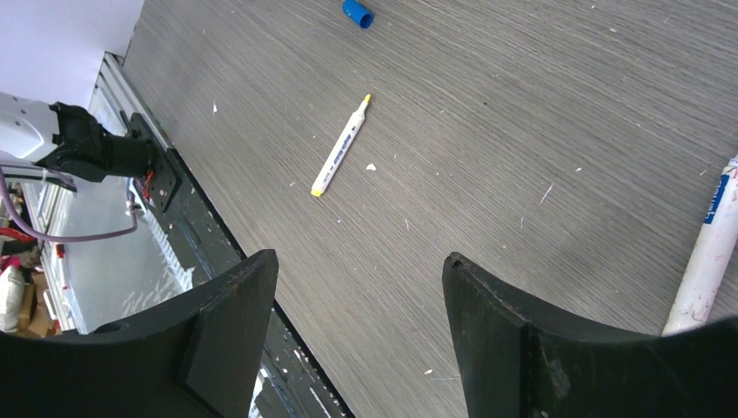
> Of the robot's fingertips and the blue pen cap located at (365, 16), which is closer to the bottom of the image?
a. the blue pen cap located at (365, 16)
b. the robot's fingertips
b
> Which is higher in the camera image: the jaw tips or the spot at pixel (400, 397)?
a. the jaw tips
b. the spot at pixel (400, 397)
a
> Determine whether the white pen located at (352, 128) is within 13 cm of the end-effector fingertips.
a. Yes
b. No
b
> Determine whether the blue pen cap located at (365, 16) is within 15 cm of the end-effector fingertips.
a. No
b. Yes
a
